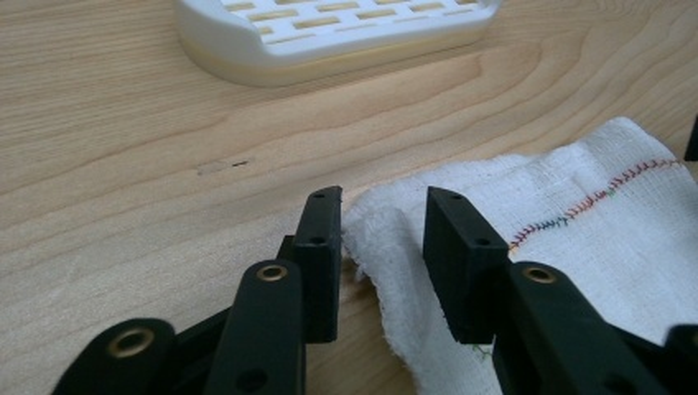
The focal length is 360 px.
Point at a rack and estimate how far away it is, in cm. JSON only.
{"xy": [330, 32], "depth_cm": 14.8}
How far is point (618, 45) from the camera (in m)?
0.230
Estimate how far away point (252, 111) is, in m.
0.136
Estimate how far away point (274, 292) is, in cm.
6.3
